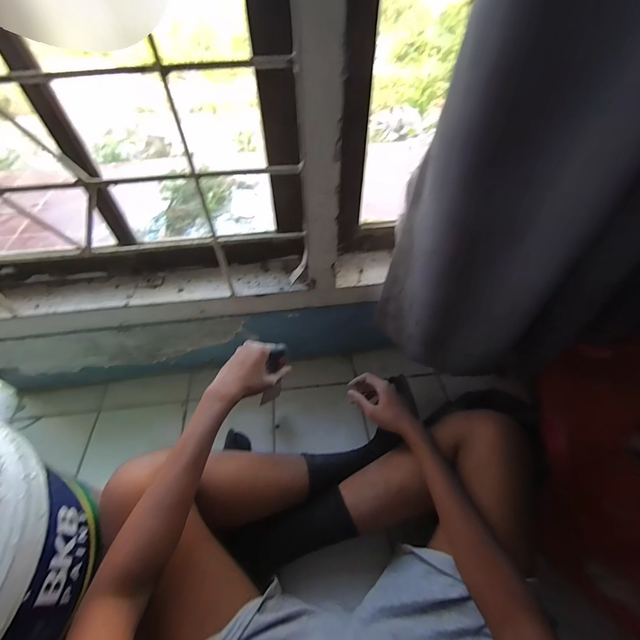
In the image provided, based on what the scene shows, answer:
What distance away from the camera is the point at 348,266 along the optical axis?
2.126 ft

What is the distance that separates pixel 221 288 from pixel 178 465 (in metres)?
0.329

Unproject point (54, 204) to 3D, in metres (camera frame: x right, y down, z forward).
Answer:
(-0.375, -0.164, 0.441)

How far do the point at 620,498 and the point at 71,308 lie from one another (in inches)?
39.97

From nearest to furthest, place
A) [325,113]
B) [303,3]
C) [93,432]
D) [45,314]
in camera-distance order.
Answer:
[303,3] → [325,113] → [45,314] → [93,432]

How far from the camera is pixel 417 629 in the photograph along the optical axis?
1.295ft

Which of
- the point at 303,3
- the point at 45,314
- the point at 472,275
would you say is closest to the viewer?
the point at 303,3

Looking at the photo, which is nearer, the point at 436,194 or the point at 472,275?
the point at 436,194

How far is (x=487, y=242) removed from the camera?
0.396 m

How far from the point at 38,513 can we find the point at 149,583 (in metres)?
0.141

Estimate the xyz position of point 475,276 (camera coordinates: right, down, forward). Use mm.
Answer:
(214, -60, 429)

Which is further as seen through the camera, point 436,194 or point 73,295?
point 73,295

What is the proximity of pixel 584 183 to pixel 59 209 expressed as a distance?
0.659m

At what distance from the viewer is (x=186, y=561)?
1.351ft

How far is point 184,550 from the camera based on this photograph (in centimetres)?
41.8

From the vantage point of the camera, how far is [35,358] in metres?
0.653

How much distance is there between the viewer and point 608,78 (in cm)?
27.0

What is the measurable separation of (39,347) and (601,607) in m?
1.073

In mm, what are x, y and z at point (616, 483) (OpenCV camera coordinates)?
(493, 272, 519)

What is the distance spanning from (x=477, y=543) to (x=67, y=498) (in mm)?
507

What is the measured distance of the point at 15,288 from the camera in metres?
0.608

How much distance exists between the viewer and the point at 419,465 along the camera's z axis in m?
0.486

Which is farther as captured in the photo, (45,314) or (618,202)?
(45,314)
